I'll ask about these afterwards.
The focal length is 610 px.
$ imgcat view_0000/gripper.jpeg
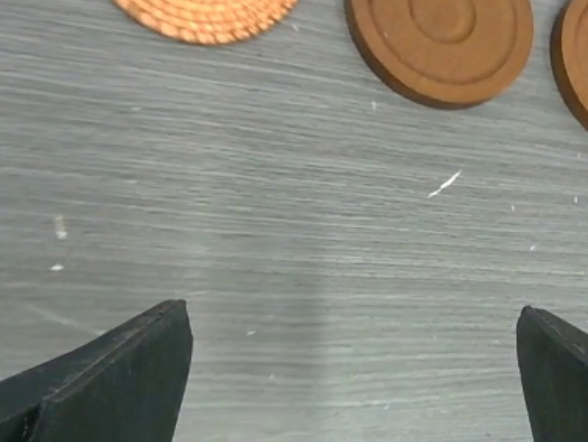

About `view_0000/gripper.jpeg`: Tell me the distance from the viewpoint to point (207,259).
roughly 11.2 inches
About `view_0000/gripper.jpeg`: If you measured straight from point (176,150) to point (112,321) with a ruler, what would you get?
roughly 3.2 inches
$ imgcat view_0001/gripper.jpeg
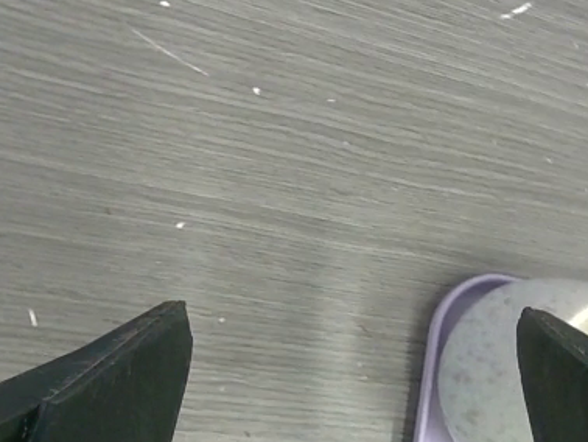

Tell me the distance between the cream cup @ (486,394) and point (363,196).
roughly 4.4 inches
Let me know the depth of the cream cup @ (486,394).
roughly 9.0 inches
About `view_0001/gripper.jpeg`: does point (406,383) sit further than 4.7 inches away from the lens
yes
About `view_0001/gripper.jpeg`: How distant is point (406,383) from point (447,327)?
roughly 1.3 inches
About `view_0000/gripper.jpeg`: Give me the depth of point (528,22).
roughly 13.3 inches
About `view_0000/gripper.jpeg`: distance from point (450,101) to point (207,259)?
roughly 5.9 inches
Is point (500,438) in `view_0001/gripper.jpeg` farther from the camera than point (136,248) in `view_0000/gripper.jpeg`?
no
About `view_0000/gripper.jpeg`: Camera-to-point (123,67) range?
roughly 11.5 inches
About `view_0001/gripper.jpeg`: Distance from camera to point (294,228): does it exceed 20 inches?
no
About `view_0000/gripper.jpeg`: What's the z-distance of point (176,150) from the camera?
roughly 11.5 inches
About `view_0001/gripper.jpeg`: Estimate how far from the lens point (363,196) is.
roughly 11.7 inches
